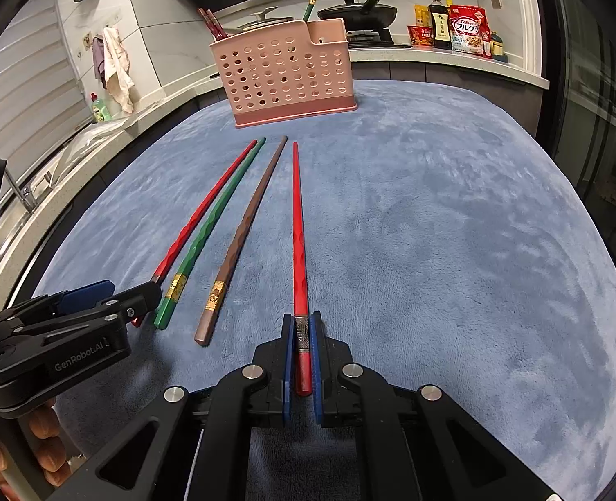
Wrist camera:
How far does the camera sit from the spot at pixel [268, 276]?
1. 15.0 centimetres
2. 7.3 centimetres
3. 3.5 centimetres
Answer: 1
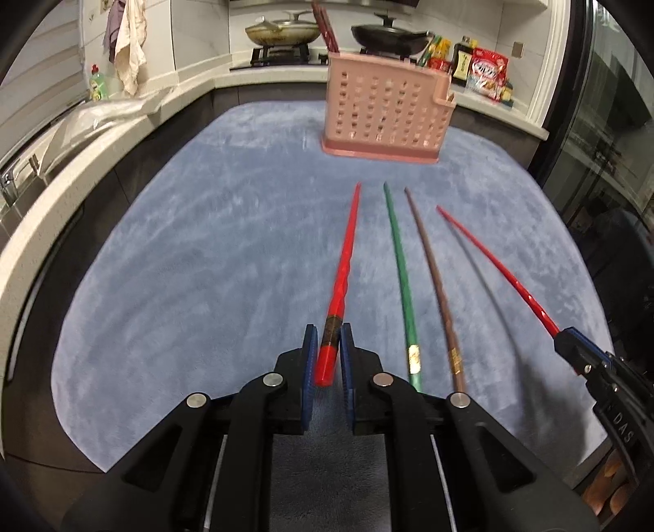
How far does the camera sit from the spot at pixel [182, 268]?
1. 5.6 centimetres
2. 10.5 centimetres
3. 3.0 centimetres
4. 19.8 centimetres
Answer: 4
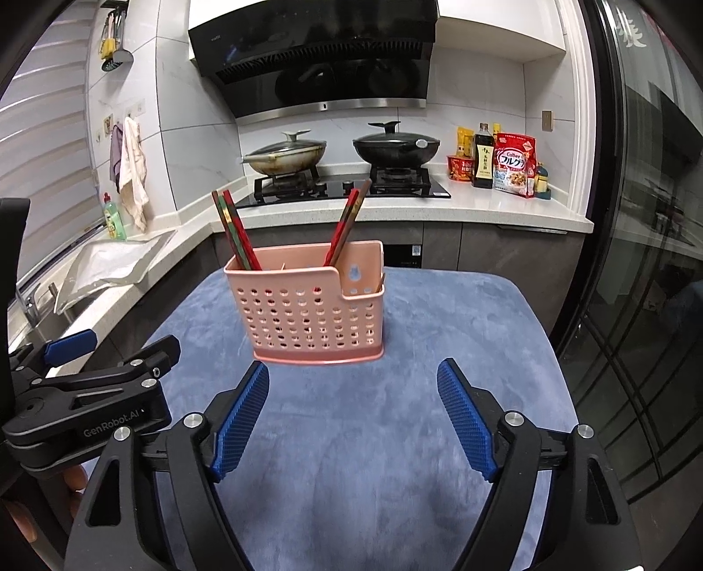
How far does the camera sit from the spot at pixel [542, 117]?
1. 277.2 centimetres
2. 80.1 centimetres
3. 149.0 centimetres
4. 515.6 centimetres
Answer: 2
